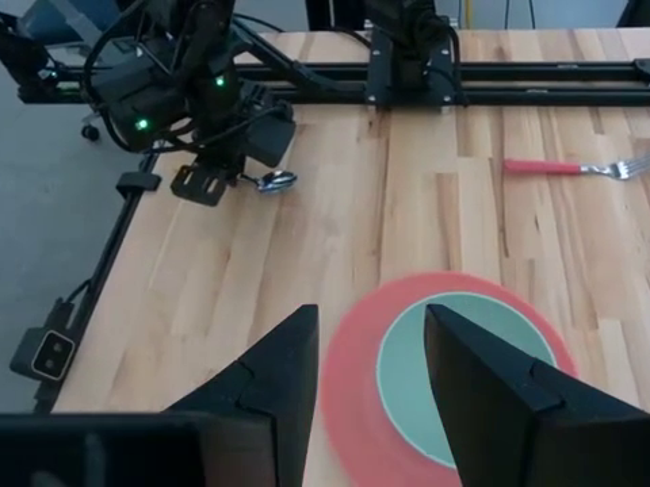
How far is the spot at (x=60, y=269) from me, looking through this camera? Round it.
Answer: 60 inches
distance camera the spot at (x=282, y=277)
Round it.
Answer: 20 inches
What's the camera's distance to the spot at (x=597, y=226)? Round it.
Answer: 20 inches
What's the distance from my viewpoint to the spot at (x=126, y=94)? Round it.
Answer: 16 inches
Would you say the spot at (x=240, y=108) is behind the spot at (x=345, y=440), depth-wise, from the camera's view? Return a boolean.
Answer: True
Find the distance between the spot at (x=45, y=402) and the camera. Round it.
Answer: 18 inches
